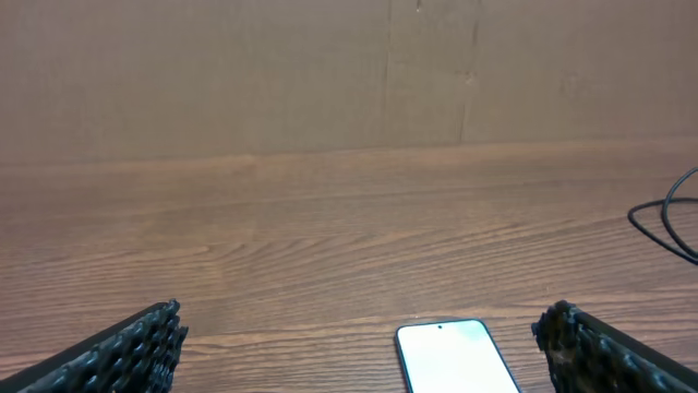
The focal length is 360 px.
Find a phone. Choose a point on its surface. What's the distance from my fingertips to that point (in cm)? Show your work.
Where the fingertips would meet: pixel (345, 323), depth ≈ 9.5 cm
Phone: pixel (452, 359), depth ≈ 26.8 cm
Ahead = object depth - fingertip depth = 26.8 - 9.5 = 17.3 cm
Right of the fingertips ≈ 7.9 cm
Down from the fingertips ≈ 9.0 cm
Straight-line distance = √(ahead² + right² + down²) = √(17.3² + 7.9² + 9.0²) = 21.0 cm
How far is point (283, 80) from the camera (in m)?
0.557
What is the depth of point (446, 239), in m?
0.401
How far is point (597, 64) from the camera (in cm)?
61.5
